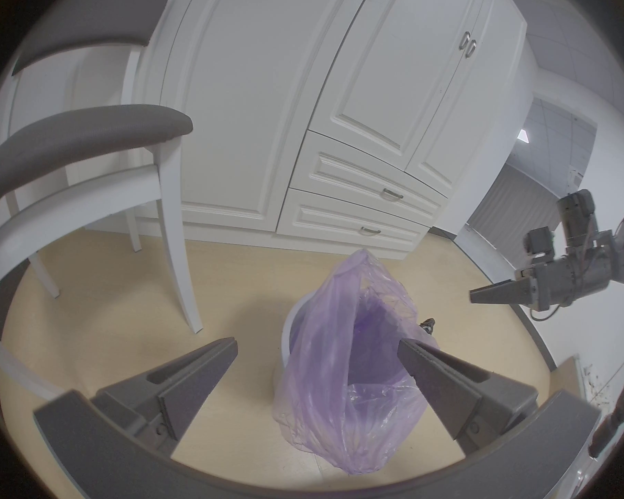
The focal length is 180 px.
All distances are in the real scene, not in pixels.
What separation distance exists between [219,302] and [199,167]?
0.383 meters

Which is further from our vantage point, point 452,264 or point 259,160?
point 452,264

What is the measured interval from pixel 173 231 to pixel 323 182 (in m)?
0.464

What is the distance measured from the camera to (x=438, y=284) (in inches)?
37.49

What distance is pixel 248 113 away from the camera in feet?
1.224

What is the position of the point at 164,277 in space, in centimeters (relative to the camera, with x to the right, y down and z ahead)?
(-44.1, 8.0, 43.6)

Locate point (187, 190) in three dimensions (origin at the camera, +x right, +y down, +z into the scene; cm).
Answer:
(-37.5, -17.8, 45.8)

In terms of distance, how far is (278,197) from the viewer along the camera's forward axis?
55.9 cm

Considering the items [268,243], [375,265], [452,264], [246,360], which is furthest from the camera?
[452,264]

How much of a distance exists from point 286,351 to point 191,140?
53.1 cm

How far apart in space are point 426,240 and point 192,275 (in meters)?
1.791

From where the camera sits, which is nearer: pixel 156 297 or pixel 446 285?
pixel 156 297

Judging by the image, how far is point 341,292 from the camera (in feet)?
0.622

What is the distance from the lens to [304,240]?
0.721 meters

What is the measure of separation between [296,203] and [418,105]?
0.536m

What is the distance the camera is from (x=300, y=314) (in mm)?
258

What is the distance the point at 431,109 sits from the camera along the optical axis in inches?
17.42

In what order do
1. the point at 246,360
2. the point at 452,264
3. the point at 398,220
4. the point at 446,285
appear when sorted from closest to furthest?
the point at 246,360, the point at 398,220, the point at 446,285, the point at 452,264

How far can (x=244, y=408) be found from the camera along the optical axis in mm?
279

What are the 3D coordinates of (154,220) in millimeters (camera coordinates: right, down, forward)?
(-539, -100, 484)

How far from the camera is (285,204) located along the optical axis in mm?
580

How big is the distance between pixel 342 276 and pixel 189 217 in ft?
1.803
